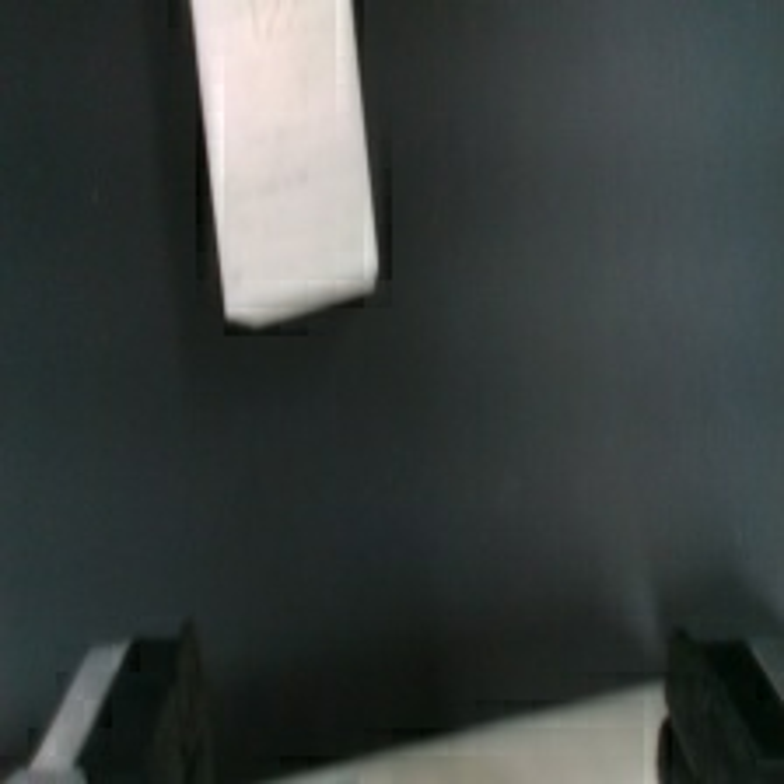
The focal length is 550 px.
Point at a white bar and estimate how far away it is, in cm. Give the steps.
Location: (281, 96)
Endpoints: (212, 164), (365, 148)
Size in the image = sqrt((365 - 212)^2 + (164 - 148)^2) = 154 px
Real size ≈ 3.0 cm
Distance = focal length * real size / size in the image = 550 * 3.0 / 154 = 10.7 cm
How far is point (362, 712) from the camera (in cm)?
14.1
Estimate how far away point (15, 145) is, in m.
0.135
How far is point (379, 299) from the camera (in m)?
0.141
